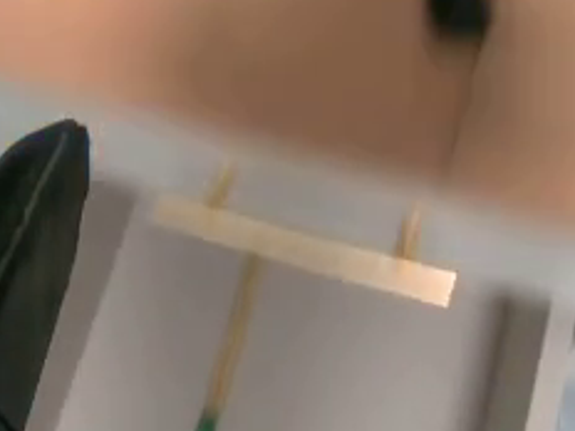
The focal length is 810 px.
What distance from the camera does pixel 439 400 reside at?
650mm

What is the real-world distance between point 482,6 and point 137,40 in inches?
4.81

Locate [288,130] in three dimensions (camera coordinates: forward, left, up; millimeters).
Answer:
(275, -1, 29)

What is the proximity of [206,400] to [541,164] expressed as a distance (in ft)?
1.480

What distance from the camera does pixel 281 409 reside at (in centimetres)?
65.9

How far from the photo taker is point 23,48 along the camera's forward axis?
28.4 cm

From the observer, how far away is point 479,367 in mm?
651

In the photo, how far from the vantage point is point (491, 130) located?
0.273 m

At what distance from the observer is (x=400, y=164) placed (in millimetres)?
271

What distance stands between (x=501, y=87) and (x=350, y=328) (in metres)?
0.409

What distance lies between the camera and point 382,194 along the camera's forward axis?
0.911 ft

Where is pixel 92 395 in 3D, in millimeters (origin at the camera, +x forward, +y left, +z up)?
(659, 152, -141)

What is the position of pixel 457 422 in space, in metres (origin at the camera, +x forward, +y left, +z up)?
(0.647, -0.137, -0.165)

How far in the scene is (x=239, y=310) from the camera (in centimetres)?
67.1

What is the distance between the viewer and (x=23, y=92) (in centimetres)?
28.9

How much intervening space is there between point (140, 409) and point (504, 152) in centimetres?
47.0
